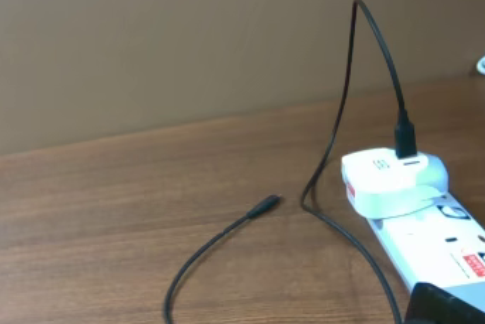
The camera depth at the black connector at pixel (x=405, y=130) is 33.9 cm.
Side to side, the width of the white plug at pixel (x=395, y=186) is about 4.8 cm.
